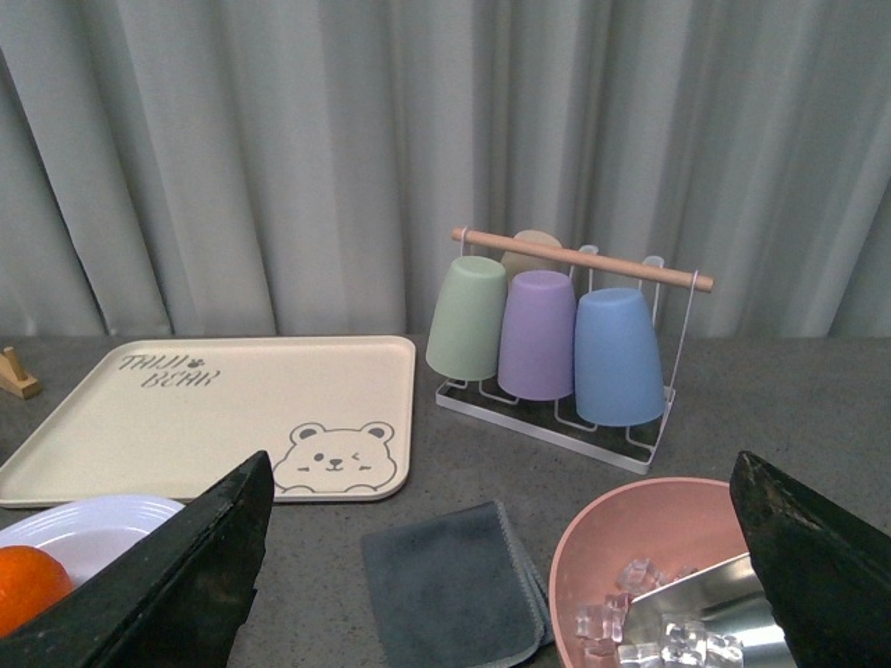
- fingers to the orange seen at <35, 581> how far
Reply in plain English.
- The orange seen at <35, 581> lies roughly 397 mm from the fingertips.
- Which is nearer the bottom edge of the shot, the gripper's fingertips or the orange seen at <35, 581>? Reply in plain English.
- The orange seen at <35, 581> is nearer the bottom of the shot than the gripper's fingertips.
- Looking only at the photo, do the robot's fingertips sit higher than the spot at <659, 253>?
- No.
